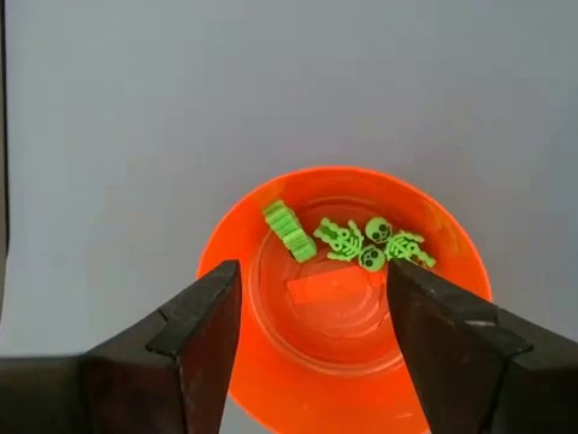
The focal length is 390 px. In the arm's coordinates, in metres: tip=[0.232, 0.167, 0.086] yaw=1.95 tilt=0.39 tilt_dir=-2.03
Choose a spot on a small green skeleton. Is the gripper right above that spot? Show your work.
Small green skeleton: pixel (344, 239)
Spot straight below the gripper: (343, 243)
Gap right in the image: about 0.001 m
Gap up in the image: about 0.002 m
Image right, in the arm's axes = (cos(yaw), sin(yaw)) = (cos(1.95), sin(1.95)) = (-0.370, 0.929)
Image up, in the arm's axes = (-sin(yaw), cos(yaw)) = (-0.929, -0.370)
Move = gap right * image right + gap up * image up = 0.001 * (-0.370, 0.929) + 0.002 * (-0.929, -0.370) = (-0.002, 0.000) m
Goal = tip + move = (0.232, 0.167) + (-0.002, 0.000) = (0.230, 0.167) m
Distance to move = sqrt((-0.002)^2 + 0.000^2) = 0.002 m
Lined up (within 0.02 m)? 0.002 < 0.02, so yes
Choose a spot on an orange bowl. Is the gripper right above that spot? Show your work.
Orange bowl: pixel (320, 380)
Spot straight below the gripper: (343, 243)
Gap right in the image: about -0.010 m
Gap up in the image: about -0.069 m
Image right, in the arm's axes = (cos(yaw), sin(yaw)) = (cos(1.95), sin(1.95)) = (-0.370, 0.929)
Image up, in the arm's axes = (-sin(yaw), cos(yaw)) = (-0.929, -0.370)
Move = gap right * image right + gap up * image up = -0.010 * (-0.370, 0.929) + (-0.069) * (-0.929, -0.370) = (0.068, 0.016) m
Goal = tip + move = (0.232, 0.167) + (0.068, 0.016) = (0.300, 0.183) m
Distance to move = sqrt(0.068^2 + 0.016^2) = 0.070 m
Lined up (within 0.02 m)? 0.070 >= 0.02, so no
